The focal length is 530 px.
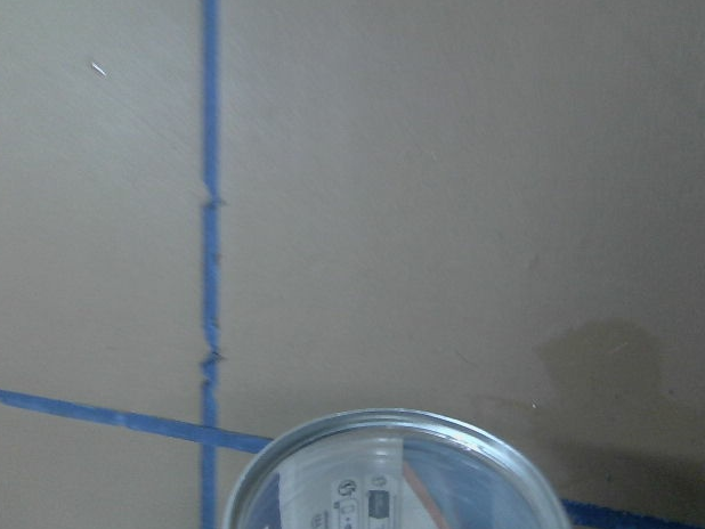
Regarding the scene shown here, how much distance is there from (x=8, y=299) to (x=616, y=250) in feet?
0.977

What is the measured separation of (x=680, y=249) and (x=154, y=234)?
8.58 inches

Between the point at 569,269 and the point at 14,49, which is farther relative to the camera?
the point at 14,49

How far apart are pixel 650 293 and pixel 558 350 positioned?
0.123 ft

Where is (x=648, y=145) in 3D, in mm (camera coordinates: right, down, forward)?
(102, -41, 183)

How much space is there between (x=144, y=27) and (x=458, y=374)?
8.10 inches

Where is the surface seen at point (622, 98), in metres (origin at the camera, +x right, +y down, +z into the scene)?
(0.093, -0.057, 0.184)

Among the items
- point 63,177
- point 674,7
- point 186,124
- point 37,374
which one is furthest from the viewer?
point 37,374

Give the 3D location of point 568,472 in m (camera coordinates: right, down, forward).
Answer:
(0.082, 0.079, 0.202)

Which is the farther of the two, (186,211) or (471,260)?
(186,211)

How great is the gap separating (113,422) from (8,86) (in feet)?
0.593

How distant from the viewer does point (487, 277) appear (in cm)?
20.5

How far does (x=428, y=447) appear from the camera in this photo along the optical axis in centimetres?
16.3

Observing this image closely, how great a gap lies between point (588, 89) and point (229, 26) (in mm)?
146

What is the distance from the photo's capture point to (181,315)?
25.2cm

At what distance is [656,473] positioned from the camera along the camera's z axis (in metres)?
0.192

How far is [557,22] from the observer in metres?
0.187

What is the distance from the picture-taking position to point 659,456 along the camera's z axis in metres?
0.192

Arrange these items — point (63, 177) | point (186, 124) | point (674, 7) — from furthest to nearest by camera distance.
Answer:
point (63, 177) → point (186, 124) → point (674, 7)

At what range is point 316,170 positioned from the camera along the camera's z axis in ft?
0.727

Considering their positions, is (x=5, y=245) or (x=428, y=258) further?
(x=5, y=245)

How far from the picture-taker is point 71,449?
0.930ft

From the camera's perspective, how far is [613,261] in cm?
19.0
